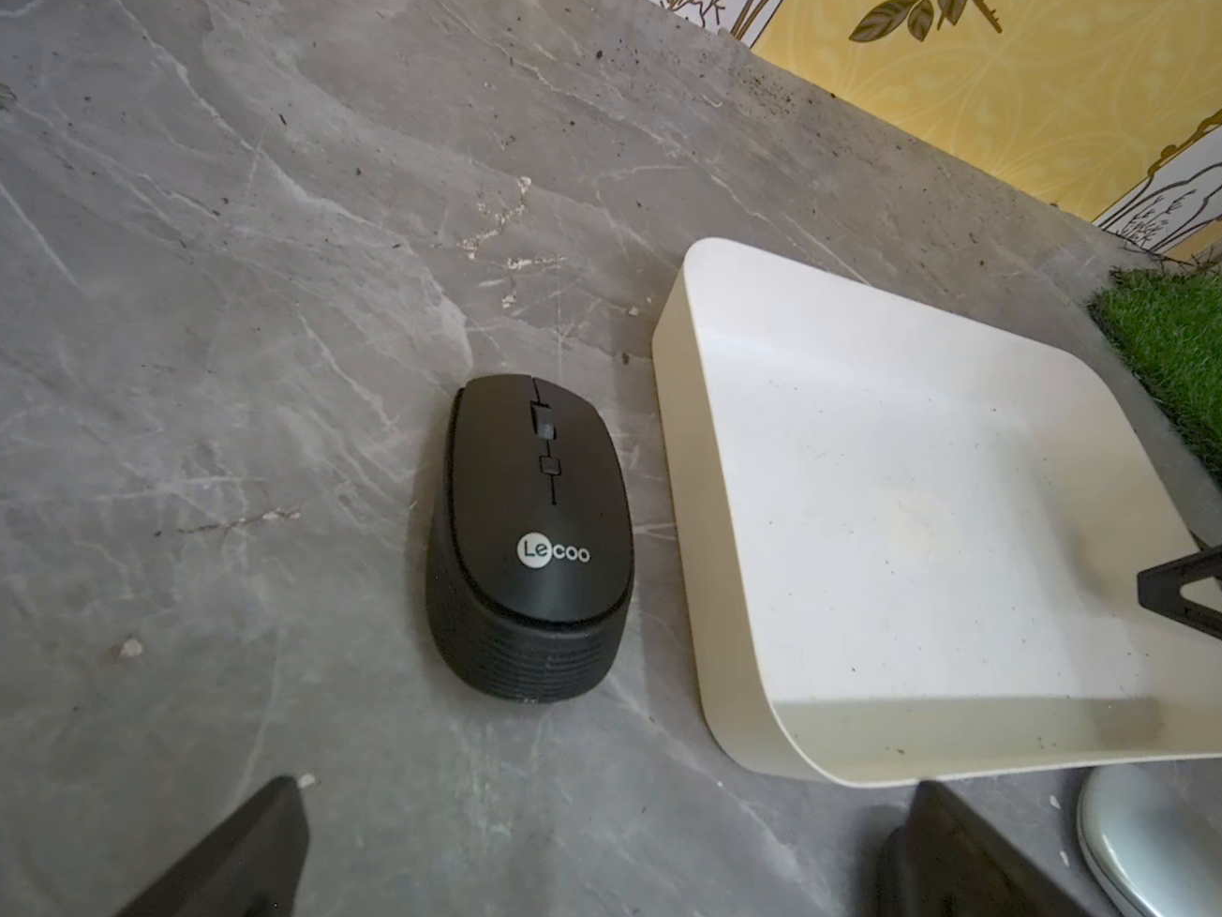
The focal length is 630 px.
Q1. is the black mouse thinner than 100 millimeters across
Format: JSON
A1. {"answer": true}

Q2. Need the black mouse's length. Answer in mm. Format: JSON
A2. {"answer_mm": 95}

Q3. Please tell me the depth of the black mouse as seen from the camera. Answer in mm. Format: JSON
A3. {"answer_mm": 167}

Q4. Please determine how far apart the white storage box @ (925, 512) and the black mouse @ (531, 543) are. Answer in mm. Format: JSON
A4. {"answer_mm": 211}

